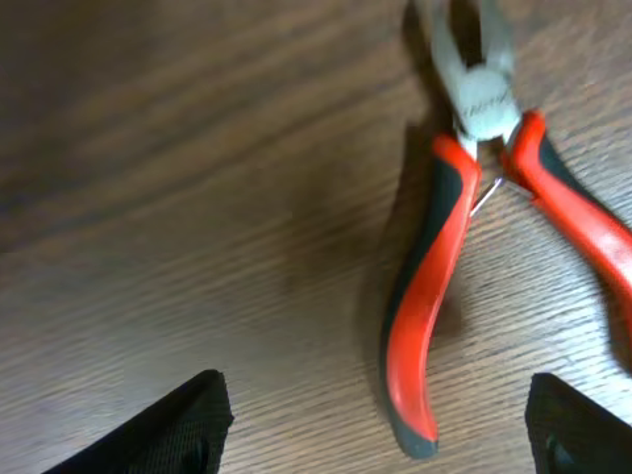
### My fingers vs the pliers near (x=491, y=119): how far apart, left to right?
Around 1.0 inches right.

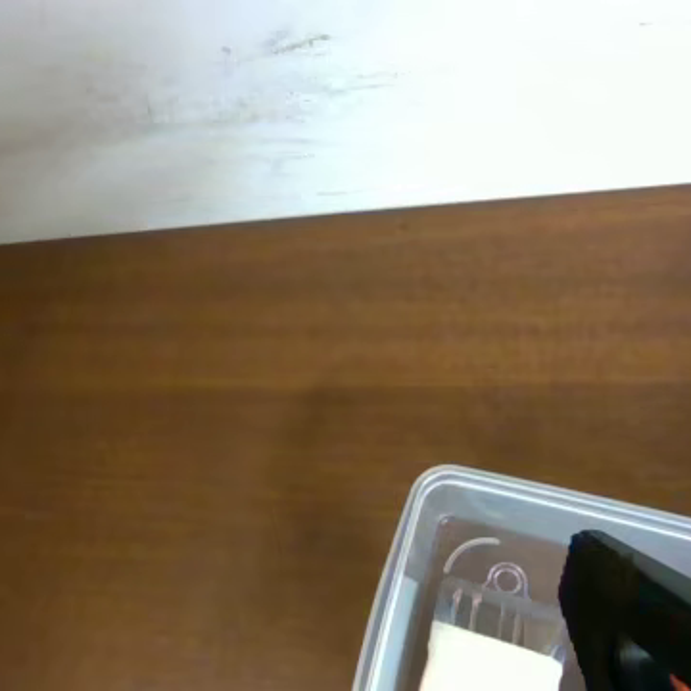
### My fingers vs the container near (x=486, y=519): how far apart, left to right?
Around 5.3 inches right.

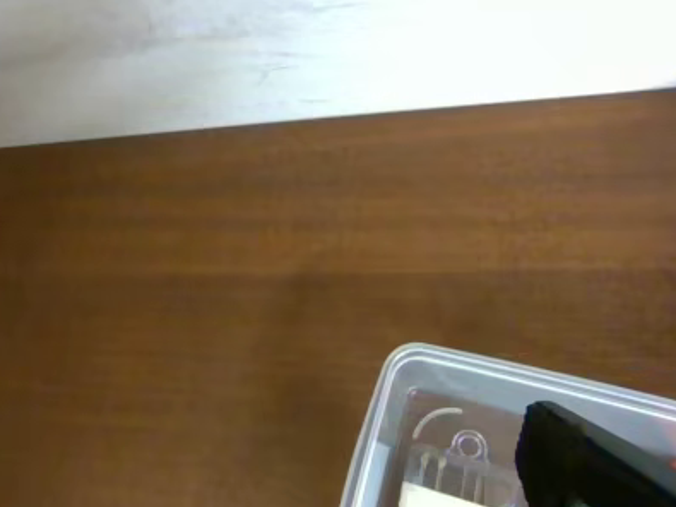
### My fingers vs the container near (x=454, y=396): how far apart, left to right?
Around 5.4 inches right.

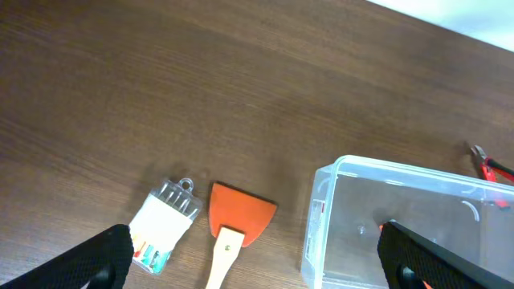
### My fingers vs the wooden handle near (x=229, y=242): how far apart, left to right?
Around 1.5 inches left.

